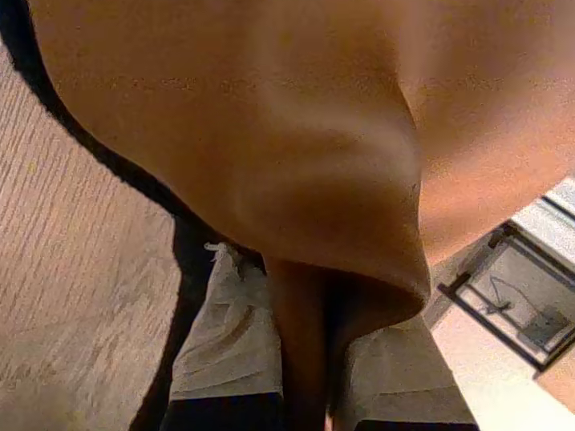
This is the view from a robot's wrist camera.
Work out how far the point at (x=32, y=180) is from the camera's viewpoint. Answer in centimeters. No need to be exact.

29cm

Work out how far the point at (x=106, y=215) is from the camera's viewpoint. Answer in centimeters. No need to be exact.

36cm

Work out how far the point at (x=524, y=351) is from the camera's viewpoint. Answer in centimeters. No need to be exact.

247cm

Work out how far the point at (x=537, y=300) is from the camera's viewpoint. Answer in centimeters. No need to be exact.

252cm

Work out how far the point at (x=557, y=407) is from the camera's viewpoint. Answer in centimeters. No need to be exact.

241cm

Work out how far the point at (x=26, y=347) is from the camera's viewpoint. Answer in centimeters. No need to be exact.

37cm

